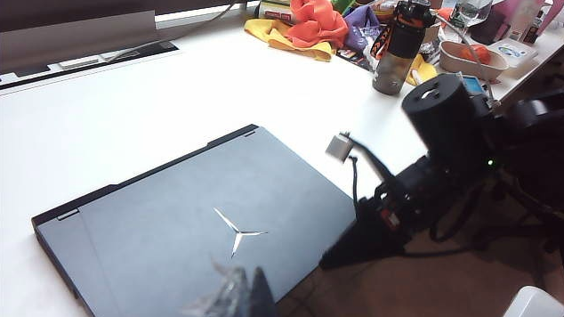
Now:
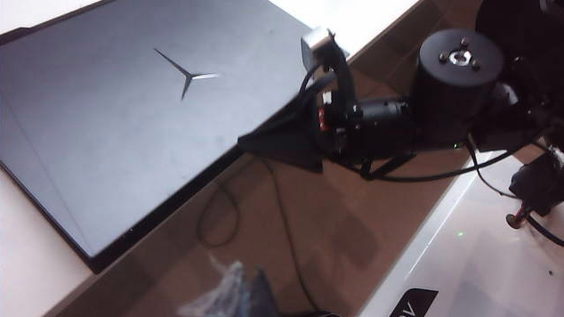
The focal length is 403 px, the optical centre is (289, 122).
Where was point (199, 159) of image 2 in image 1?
hidden
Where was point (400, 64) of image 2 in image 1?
hidden
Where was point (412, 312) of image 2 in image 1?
out of view
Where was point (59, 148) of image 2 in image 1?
[129, 288]
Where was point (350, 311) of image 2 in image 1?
out of view
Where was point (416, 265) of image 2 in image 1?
out of view
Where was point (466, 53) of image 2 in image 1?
moved
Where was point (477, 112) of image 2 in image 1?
moved
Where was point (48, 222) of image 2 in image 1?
out of view
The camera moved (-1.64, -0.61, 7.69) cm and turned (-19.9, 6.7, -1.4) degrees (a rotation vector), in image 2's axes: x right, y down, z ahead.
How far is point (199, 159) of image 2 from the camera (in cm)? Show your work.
In image 1: hidden, so can't triangulate
Depth ≈ 40.5 cm
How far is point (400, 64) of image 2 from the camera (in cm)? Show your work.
In image 1: hidden, so can't triangulate
Depth ≈ 181.8 cm
